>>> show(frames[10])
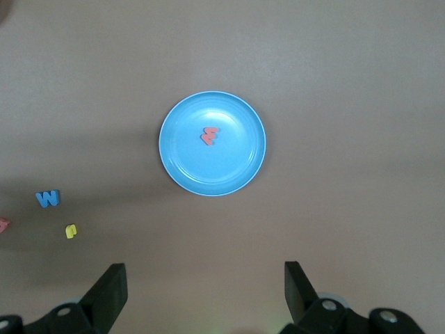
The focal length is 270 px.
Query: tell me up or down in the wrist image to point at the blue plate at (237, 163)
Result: up
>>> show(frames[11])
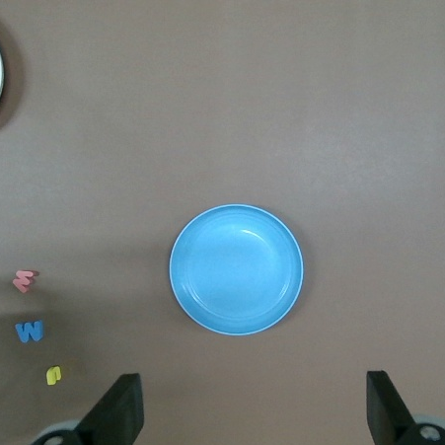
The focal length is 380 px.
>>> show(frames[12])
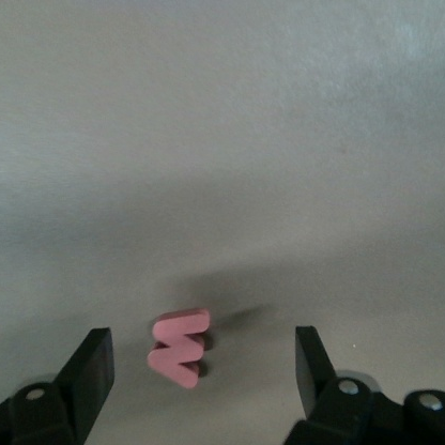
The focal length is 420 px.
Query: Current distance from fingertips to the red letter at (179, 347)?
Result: 3.0 centimetres
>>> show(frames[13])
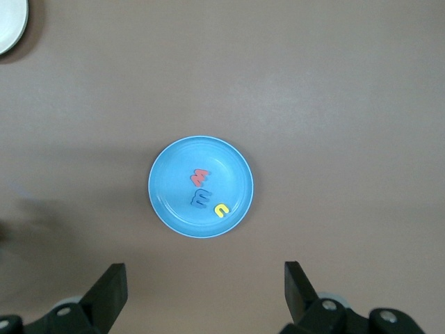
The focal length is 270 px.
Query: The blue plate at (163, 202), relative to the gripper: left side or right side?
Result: left
